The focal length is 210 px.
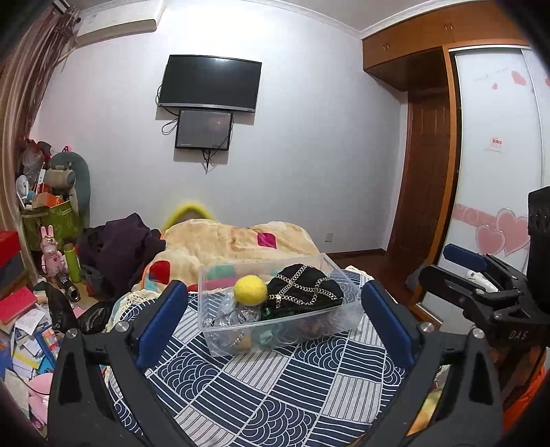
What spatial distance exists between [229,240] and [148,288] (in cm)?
39.0

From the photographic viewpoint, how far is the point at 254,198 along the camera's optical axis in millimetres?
1715

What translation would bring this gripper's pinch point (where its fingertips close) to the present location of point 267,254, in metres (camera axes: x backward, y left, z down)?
(-0.678, 0.029, 0.088)

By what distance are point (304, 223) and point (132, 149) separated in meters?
1.612

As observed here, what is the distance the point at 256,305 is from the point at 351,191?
1.956 metres

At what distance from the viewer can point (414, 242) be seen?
192.3 centimetres

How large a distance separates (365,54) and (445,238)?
1.960 meters

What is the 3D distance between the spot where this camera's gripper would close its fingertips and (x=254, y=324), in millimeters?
155

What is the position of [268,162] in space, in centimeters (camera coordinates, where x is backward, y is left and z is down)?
(-165.9, 5.7, -48.1)

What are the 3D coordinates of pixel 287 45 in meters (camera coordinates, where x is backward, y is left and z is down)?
(-1.374, -0.111, -1.557)

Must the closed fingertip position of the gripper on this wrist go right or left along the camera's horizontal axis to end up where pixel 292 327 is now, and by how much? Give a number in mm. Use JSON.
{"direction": "right", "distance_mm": 25}

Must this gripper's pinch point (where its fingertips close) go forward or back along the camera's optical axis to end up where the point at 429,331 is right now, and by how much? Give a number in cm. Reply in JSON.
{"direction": "back", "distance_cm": 7.0}

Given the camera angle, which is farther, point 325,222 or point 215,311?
point 325,222

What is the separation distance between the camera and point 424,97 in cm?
161.7

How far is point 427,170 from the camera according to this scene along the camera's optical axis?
5.743ft

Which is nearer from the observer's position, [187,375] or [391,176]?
[187,375]

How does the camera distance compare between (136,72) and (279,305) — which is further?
(136,72)

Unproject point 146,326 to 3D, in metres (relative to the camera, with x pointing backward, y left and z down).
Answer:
(-0.069, 0.054, 0.044)

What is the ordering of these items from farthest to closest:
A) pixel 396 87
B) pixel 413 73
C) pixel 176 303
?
pixel 396 87
pixel 413 73
pixel 176 303

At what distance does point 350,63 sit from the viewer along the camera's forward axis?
159.8 cm

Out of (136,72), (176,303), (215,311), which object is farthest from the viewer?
(136,72)

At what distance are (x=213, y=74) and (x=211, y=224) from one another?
1.160 m

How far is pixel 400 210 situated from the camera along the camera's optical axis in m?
2.155

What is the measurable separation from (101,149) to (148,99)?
534mm

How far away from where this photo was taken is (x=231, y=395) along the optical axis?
7.94 inches

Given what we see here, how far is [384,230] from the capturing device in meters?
2.373

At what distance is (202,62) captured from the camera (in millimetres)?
1171
